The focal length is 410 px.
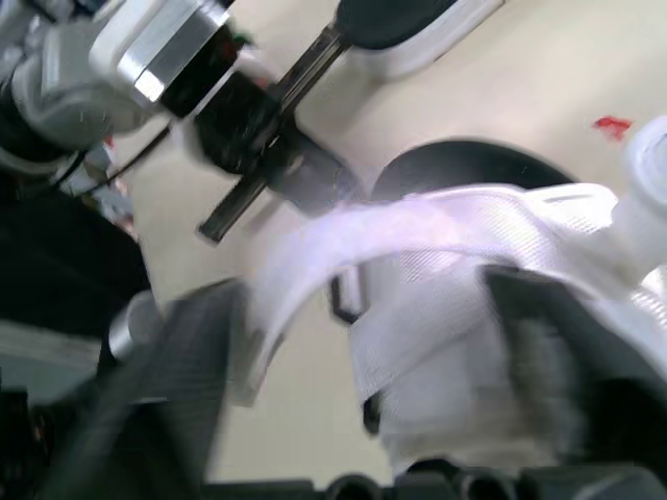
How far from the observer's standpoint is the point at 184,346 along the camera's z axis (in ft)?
0.24

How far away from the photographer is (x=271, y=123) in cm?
18.6

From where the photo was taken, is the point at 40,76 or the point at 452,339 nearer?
the point at 452,339

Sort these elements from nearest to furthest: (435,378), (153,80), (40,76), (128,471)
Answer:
(128,471) < (435,378) < (153,80) < (40,76)

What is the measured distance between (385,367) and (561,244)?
2.25 inches

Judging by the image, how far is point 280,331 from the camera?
97 mm

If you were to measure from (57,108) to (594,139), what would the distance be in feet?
0.92

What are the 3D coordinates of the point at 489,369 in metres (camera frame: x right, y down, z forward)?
(0.037, 0.028, 0.097)

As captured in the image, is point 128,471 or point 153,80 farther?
point 153,80

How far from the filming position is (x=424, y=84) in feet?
0.77

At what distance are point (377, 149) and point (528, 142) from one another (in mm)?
81

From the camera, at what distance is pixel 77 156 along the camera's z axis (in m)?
0.29

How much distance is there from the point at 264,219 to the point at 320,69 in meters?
0.10

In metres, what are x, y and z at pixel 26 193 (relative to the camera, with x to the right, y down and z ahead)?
(-0.245, -0.047, 0.317)

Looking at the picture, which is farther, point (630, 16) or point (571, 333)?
point (630, 16)

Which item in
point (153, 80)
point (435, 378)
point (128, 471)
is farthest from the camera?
point (153, 80)

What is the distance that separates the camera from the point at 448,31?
0.757 feet

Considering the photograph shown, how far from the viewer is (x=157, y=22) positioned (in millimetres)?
139

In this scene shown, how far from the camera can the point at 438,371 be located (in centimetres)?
10.2

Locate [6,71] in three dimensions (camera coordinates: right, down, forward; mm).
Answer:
(-196, -108, 237)

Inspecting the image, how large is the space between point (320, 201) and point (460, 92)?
0.10 m

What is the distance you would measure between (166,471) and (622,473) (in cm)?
7.0

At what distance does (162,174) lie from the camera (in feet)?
1.07
